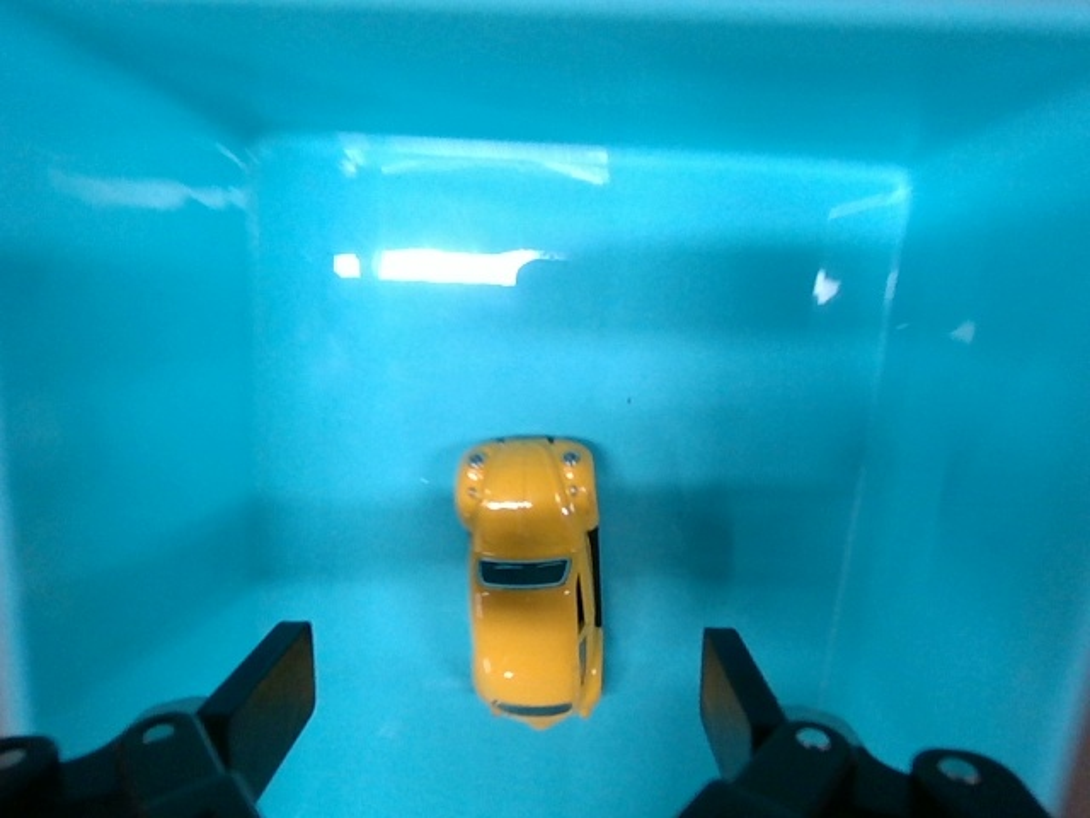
est. length of the yellow beetle car seen at 532,581 (centimeters): 10
the yellow beetle car seen at 532,581 span across (centimeters): 4
sensor-to-turquoise bin seen at 155,443 distance (centimeters): 19
camera-to-yellow beetle car seen at 532,581 distance (centimeters): 21
